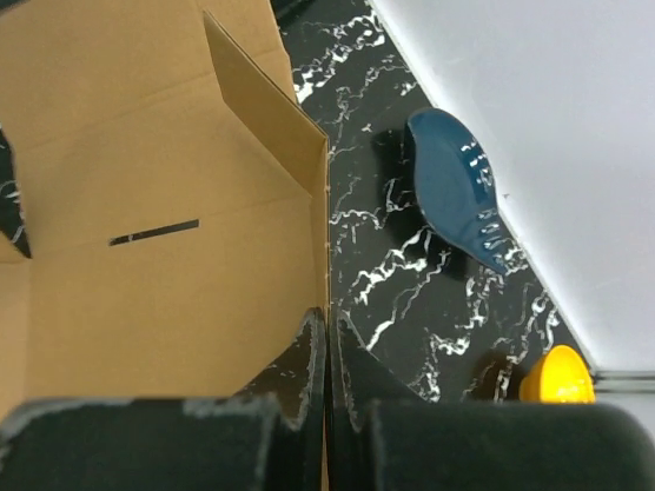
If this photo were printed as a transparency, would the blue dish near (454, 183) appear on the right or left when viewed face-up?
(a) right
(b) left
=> (a)
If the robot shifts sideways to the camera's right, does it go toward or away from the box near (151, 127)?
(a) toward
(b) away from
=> (b)
